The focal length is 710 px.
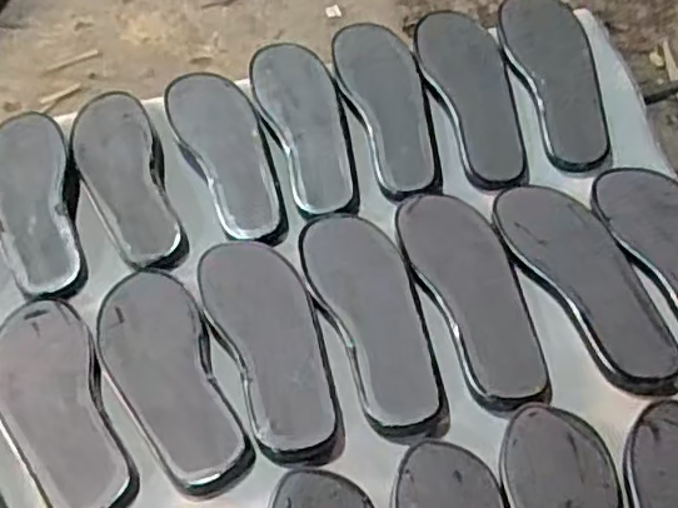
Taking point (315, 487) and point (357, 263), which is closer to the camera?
point (315, 487)

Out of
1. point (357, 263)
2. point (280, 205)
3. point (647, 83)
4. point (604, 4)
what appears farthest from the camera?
point (604, 4)

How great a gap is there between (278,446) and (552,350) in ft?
0.885

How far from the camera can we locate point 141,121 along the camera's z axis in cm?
83.8

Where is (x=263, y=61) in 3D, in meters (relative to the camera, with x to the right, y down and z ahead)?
(-0.093, -0.236, 0.874)

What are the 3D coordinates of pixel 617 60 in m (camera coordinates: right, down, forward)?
(0.331, -0.230, 0.845)

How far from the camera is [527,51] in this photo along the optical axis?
0.854 meters

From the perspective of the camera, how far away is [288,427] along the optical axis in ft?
1.969

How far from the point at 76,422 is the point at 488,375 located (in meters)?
0.369

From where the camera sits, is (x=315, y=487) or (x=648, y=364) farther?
(x=648, y=364)

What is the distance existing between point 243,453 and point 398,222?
304 millimetres

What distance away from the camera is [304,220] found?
0.785 m

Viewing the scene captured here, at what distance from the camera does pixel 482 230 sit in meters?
0.749

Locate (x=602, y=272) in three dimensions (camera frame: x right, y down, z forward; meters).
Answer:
(0.259, 0.018, 0.699)

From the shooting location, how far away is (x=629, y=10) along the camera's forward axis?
101.6cm

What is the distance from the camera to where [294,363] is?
0.647 meters

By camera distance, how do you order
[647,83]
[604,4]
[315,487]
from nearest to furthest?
[315,487] → [647,83] → [604,4]

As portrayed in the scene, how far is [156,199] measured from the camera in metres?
0.789

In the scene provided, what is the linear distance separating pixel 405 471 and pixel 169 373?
0.228m

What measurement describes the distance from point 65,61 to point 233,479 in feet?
2.291

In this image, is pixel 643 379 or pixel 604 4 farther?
pixel 604 4

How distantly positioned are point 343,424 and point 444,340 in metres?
0.130

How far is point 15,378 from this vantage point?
0.661 m
